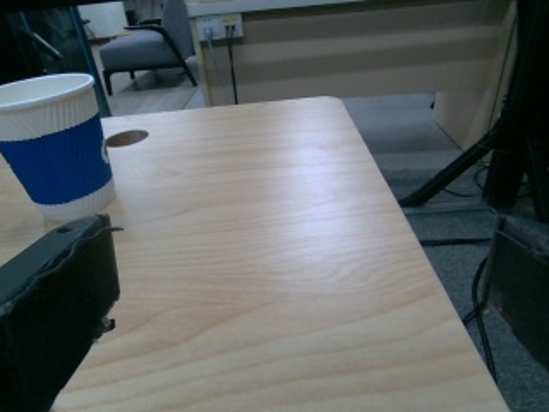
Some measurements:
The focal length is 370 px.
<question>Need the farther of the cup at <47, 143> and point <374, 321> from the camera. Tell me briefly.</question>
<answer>Farther: the cup at <47, 143></answer>
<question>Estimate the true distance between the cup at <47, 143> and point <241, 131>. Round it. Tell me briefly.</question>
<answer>Around 0.20 metres, point to point.</answer>
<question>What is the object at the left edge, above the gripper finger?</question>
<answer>It is a white cup with a blue band around it.</answer>
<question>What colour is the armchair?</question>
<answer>Grey</answer>
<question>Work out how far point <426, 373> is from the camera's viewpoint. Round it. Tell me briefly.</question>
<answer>Roughly 0.15 metres from the viewpoint.</answer>
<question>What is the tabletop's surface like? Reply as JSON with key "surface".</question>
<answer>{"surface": "light wood grain"}</answer>
